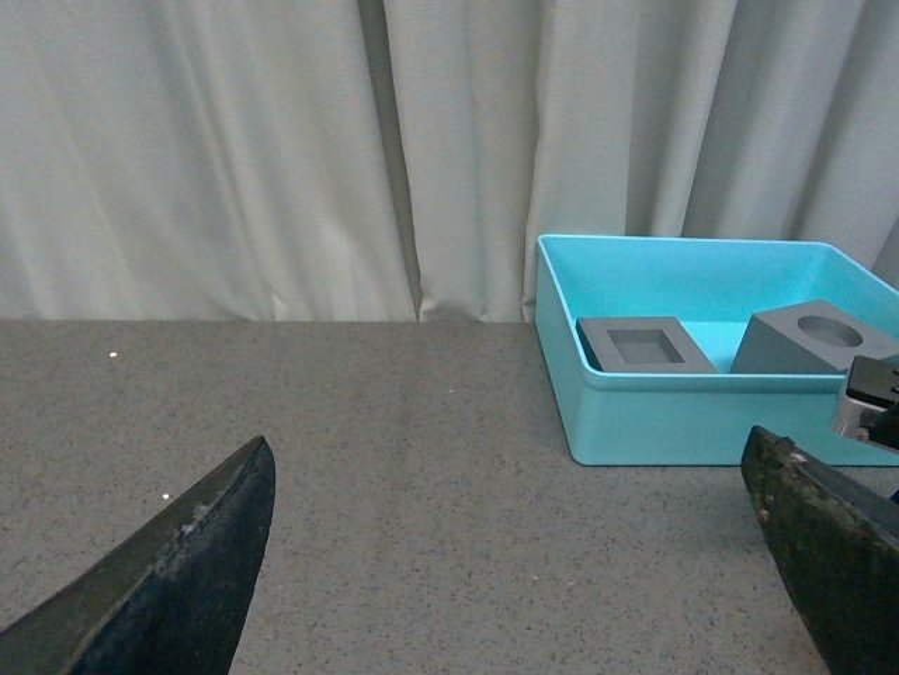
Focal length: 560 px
In the photo, the box located at (x=622, y=418) is found to the right of the gripper.
